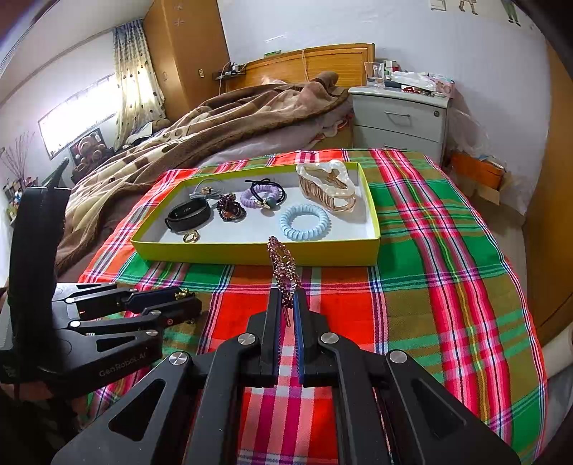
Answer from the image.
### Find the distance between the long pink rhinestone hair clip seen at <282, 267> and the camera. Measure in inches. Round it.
about 6 in

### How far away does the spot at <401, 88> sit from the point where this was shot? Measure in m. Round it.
about 0.68 m

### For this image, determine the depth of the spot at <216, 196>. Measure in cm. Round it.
about 31 cm

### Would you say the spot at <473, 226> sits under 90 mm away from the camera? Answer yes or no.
no

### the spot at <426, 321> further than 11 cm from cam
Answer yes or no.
yes

